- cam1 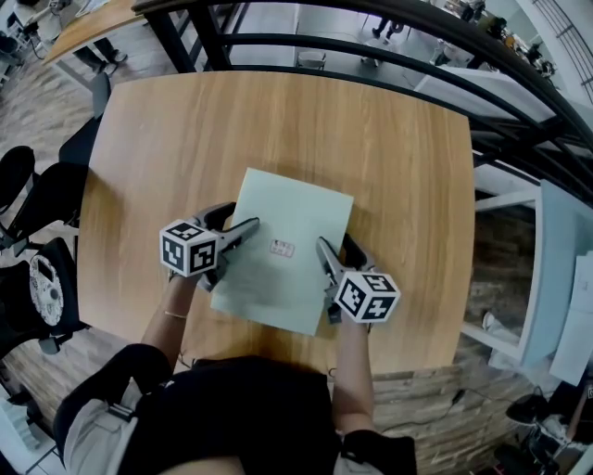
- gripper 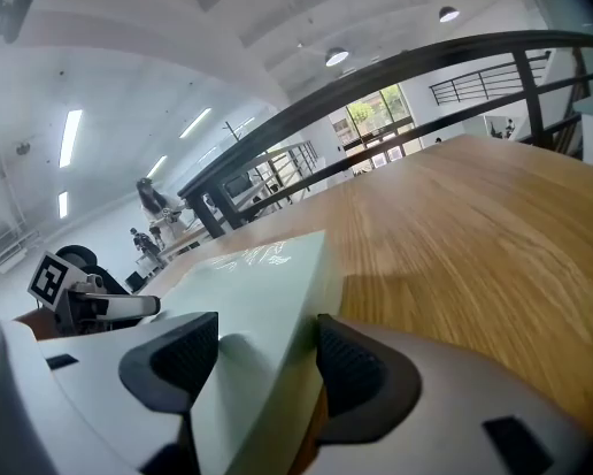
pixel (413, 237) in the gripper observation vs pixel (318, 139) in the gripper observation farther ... pixel (318, 139) in the gripper observation
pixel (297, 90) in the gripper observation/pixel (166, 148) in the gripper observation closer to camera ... pixel (166, 148) in the gripper observation
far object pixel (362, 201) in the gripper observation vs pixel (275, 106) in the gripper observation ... pixel (275, 106) in the gripper observation
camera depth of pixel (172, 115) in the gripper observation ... 3.6 m
